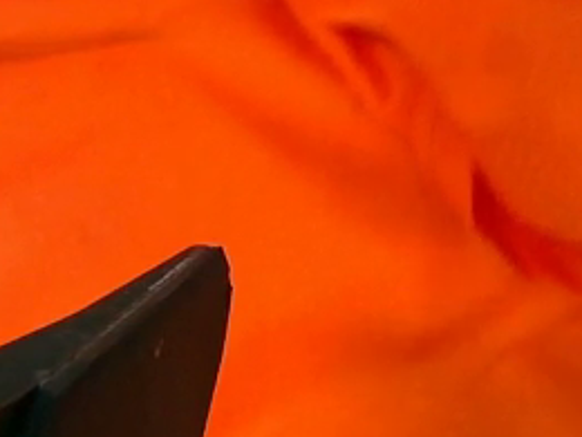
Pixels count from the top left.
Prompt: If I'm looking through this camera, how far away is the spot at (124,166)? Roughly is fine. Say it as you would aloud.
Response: twenty-three centimetres

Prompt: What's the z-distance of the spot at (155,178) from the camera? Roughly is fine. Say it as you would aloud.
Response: twenty-three centimetres

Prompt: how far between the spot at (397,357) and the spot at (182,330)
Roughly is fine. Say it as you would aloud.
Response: ten centimetres

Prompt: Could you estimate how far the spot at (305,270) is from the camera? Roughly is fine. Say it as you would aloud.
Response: twenty-two centimetres

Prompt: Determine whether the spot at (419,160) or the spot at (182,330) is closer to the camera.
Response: the spot at (182,330)

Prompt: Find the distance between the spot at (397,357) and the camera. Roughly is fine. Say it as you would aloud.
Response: twenty-two centimetres

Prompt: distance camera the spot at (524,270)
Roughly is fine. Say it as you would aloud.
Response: twenty-one centimetres

